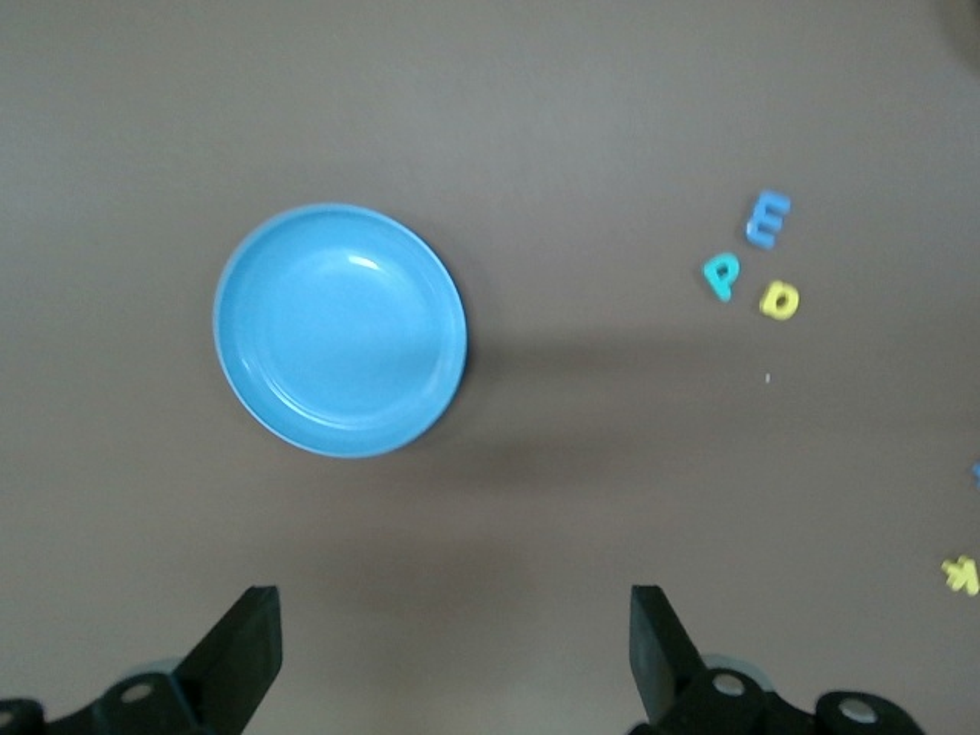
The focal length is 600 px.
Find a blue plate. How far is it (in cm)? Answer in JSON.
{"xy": [342, 322], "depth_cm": 47.5}
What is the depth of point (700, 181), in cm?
44.7
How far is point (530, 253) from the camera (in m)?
0.464
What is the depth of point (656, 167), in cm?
44.6
